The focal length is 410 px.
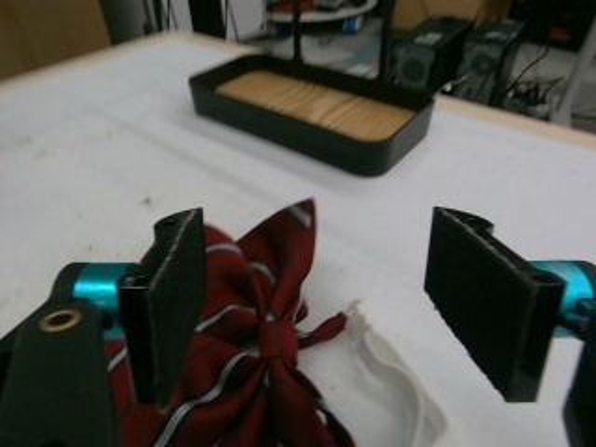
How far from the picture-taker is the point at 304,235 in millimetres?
184

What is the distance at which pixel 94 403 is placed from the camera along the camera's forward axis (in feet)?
0.154

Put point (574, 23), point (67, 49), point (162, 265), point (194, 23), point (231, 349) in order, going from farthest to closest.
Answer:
point (574, 23)
point (67, 49)
point (194, 23)
point (231, 349)
point (162, 265)

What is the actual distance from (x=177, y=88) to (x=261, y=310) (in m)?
0.322

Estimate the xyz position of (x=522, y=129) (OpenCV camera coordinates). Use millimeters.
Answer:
(200, -84, 371)

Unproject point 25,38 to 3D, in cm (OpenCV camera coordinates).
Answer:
(-107.7, -73.2, 152.4)

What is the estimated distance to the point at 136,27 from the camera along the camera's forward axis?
2.040 meters

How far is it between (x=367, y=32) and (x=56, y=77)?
8.754ft

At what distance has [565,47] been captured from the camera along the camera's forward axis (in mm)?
2378

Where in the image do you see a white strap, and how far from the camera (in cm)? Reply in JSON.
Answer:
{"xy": [388, 371], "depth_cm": 17.2}

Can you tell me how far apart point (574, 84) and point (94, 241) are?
71.42 inches

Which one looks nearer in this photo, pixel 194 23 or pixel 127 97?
pixel 127 97

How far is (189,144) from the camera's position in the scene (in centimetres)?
33.0

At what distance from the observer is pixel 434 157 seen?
310 mm

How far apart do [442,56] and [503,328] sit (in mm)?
1585

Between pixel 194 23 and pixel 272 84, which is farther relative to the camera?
pixel 194 23

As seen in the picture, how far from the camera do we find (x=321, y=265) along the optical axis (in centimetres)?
22.6

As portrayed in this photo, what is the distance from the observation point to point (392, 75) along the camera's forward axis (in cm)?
154.4
